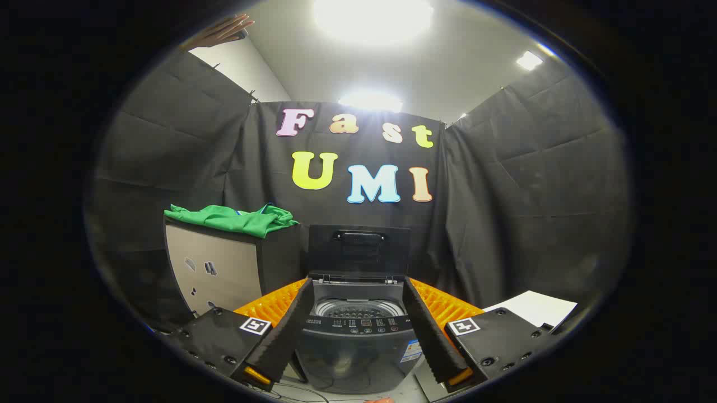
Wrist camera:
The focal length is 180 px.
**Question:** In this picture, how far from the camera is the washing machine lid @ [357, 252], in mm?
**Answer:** roughly 618 millimeters

